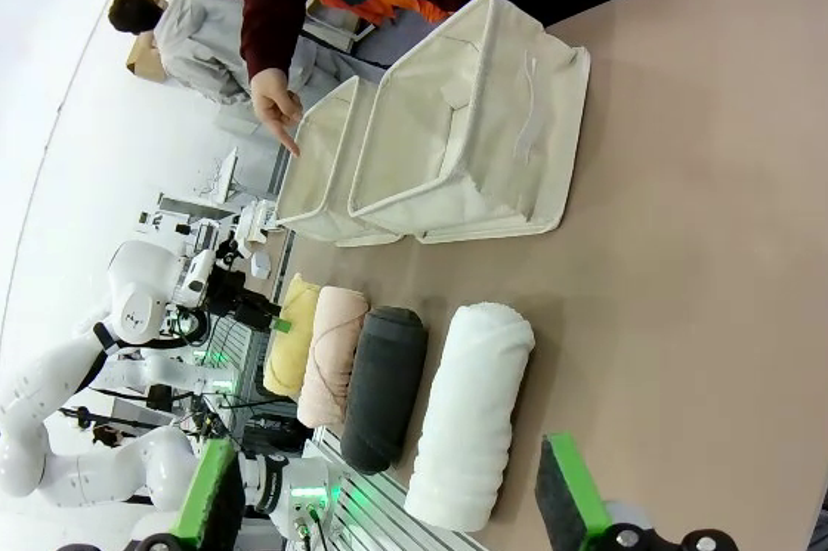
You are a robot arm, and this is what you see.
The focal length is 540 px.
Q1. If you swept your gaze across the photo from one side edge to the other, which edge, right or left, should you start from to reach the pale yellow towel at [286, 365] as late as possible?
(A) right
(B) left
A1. (A) right

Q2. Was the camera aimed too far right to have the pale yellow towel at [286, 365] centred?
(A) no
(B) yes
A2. (B) yes

